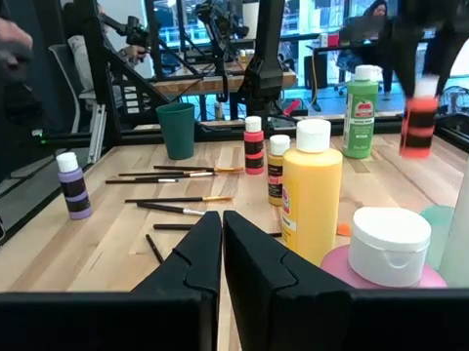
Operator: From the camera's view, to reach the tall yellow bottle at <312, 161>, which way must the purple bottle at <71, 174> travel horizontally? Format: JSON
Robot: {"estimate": "right"}
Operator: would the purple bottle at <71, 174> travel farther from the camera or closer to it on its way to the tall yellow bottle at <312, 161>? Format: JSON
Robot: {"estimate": "closer"}
